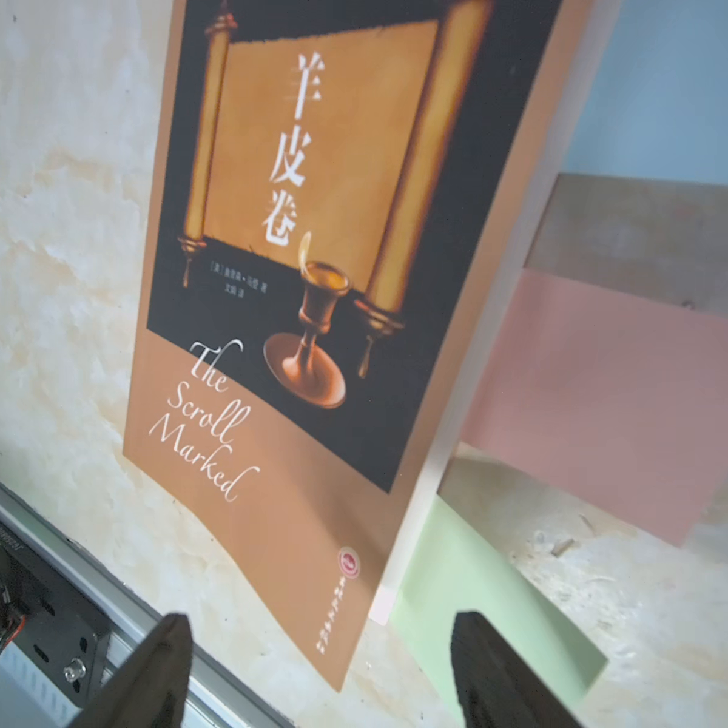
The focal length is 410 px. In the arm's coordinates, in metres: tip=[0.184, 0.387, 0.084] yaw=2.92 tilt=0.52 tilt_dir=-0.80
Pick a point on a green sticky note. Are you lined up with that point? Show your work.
Green sticky note: at (441, 567)
Where the gripper would land: (393, 528)
Error right in the picture ≈ 0.014 m
Error up in the picture ≈ -0.019 m
Picture right, in the arm's axes = (cos(yaw), sin(yaw)) = (cos(2.92), sin(2.92)) = (-0.976, 0.220)
Picture up, in the arm's axes = (-sin(yaw), cos(yaw)) = (-0.220, -0.976)
Move = error right × picture right + error up × picture up = 0.014 × (-0.976, 0.220) + (-0.019) × (-0.220, -0.976) = (-0.009, 0.022) m
Goal = tip + move = (0.184, 0.387) + (-0.009, 0.022) = (0.175, 0.409) m
Length of the move = √((-0.009)² + 0.022²) = 0.024 m
Lined up (within 0.02 m)? 0.024 ≥ 0.02, so no
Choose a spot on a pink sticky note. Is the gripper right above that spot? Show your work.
Pink sticky note: at (623, 395)
Where the gripper would land: (393, 528)
Error right in the picture ≈ 0.060 m
Error up in the picture ≈ 0.041 m
Picture right, in the arm's axes = (cos(yaw), sin(yaw)) = (cos(2.92), sin(2.92)) = (-0.976, 0.220)
Picture up, in the arm's axes = (-sin(yaw), cos(yaw)) = (-0.220, -0.976)
Move = error right × picture right + error up × picture up = 0.060 × (-0.976, 0.220) + 0.041 × (-0.220, -0.976) = (-0.068, -0.027) m
Goal = tip + move = (0.184, 0.387) + (-0.068, -0.027) = (0.116, 0.360) m
Length of the move = √((-0.068)² + (-0.027)²) = 0.073 m
Lined up (within 0.02 m)? 0.073 ≥ 0.02, so no
